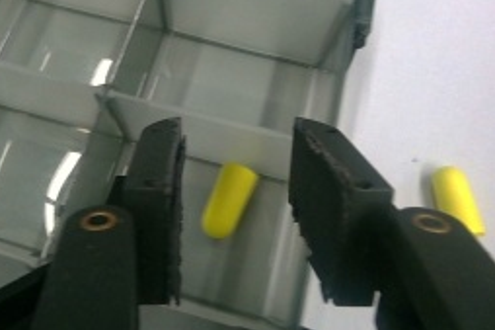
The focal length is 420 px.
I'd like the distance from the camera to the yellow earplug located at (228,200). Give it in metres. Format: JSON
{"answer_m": 0.138}
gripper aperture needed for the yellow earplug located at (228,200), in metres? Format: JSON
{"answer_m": 0.011}
